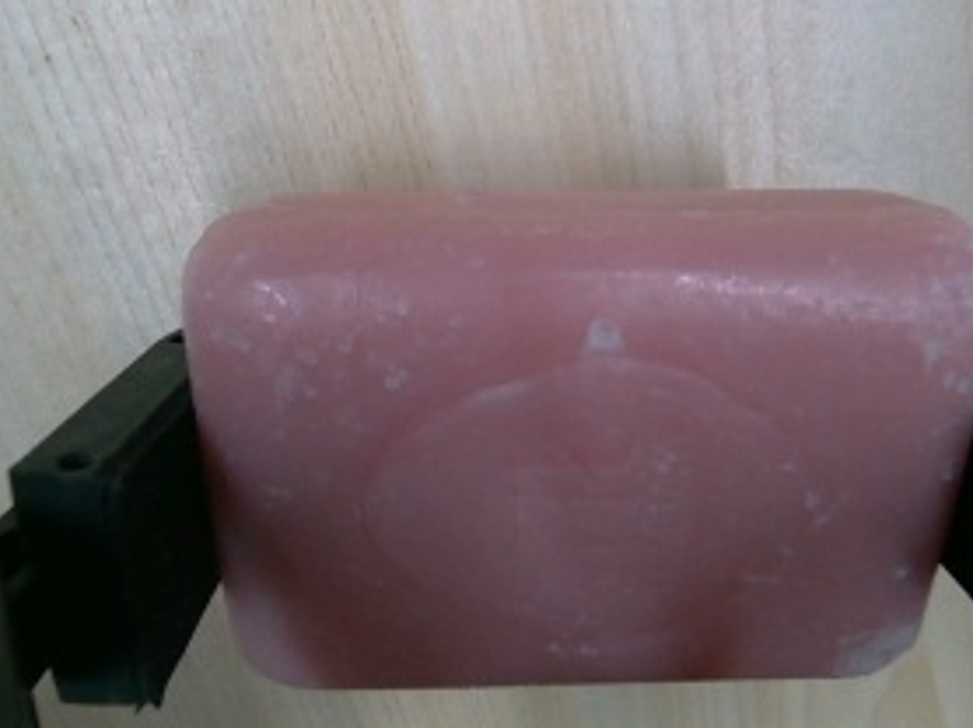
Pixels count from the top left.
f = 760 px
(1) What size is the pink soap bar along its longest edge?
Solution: Approx. 74 mm
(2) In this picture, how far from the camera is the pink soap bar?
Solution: Approx. 71 mm
